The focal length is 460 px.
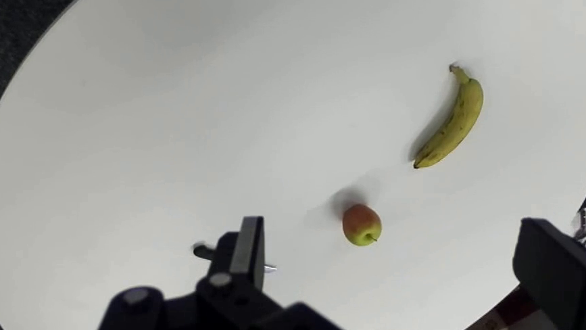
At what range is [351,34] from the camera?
0.641m

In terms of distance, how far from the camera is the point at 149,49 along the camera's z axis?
573 mm

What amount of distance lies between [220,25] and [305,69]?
134 millimetres

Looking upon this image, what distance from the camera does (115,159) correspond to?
64.7 cm

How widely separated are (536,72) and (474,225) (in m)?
0.344

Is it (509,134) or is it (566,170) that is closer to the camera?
(509,134)

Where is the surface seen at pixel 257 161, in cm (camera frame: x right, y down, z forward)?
(-5.5, -0.5, 71.6)

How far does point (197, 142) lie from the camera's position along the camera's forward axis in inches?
26.30

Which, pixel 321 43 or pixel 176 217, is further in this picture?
pixel 176 217

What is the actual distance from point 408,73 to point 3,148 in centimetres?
56.6

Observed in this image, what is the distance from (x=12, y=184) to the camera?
623 millimetres

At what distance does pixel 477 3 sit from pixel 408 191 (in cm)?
34.0

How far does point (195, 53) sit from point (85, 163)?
0.709 ft

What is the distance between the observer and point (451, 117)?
76.1 cm

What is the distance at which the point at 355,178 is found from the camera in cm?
79.5

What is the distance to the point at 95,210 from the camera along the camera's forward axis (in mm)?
684

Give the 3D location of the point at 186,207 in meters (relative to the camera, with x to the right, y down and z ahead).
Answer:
(-0.167, 0.067, 0.728)

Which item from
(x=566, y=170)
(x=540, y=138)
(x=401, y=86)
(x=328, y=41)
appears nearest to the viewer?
(x=328, y=41)

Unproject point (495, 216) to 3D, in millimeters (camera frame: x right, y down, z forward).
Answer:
(427, 108, 967)

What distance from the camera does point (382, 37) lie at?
0.657m

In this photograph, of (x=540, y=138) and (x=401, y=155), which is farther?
(x=540, y=138)

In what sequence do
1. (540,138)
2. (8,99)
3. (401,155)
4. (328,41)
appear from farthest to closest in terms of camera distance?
(540,138) → (401,155) → (328,41) → (8,99)

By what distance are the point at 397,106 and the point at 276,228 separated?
0.959 ft
